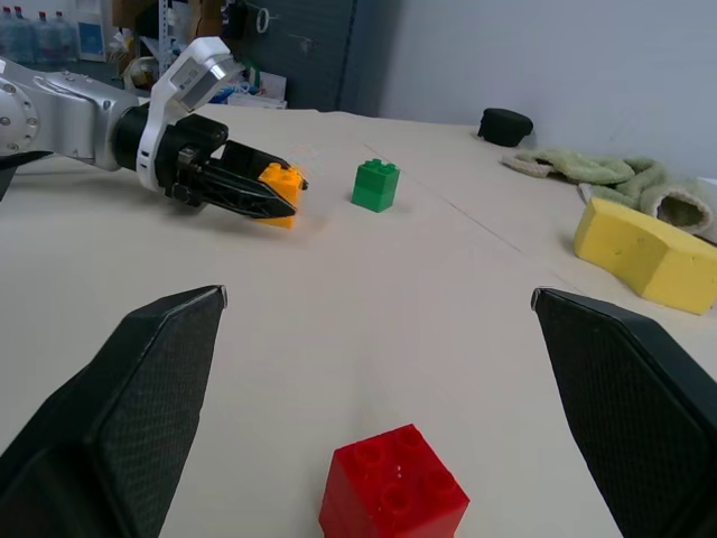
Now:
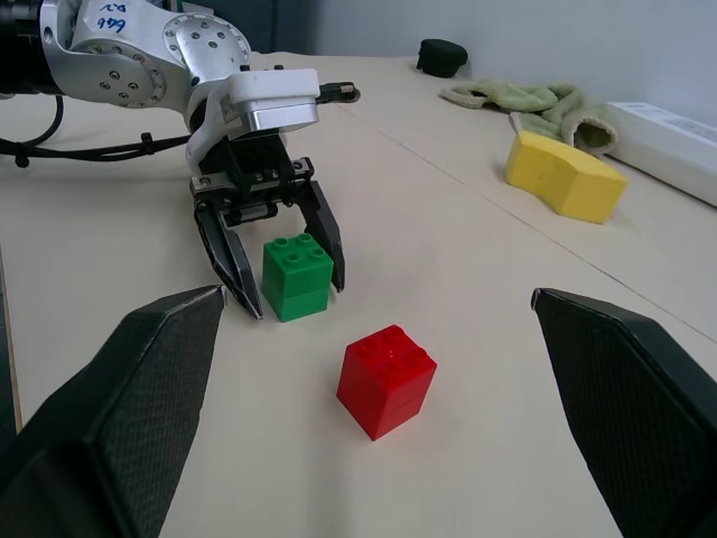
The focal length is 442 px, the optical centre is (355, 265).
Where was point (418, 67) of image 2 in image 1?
[479, 135]
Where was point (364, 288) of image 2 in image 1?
[385, 366]
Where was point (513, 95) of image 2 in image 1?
[582, 166]
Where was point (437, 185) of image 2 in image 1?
[491, 251]
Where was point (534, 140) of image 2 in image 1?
[612, 209]
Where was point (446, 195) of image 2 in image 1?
[501, 263]
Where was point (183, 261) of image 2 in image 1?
hidden
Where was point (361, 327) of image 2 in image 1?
[372, 419]
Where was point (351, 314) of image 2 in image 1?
[362, 399]
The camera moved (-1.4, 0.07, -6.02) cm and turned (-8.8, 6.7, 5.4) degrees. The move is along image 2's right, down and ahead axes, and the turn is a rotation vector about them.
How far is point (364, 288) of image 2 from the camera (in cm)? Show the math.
Same point in image 1: (385, 366)
Lens distortion: small
Corrected for the turn = (385, 366) rotated by (8.8, -6.7, -5.4) degrees = (339, 296)
Disparity in x = 339 − 364 = -25 px
Pixels from centre = 339 − 355 = -16 px
Depth = (focal length × move right − pixels from centre × move ahead) ÷ disparity = (442 × (-1.4) − (-16) × (-6.02)) ÷ (-25) = (-618.8 − 96.32) ÷ (-25) = -715.12 ÷ (-25) = 28.6 cm
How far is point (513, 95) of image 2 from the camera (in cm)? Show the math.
Same point in image 1: (582, 166)
Lens distortion: small
Corrected for the turn = (582, 166) rotated by (8.8, -6.7, -5.4) degrees = (516, 80)
Disparity in y = 80 − 95 = -15 px
Pixels from centre = 80 − 265 = -185 px
Depth = (focal length × move down − pixels from centre × move ahead) ÷ disparity = (442 × 0.07 − (-185) × (-6.02)) ÷ (-15) = (30.94 − 1113.7) ÷ (-15) = -1082.76 ÷ (-15) = 72.2 cm
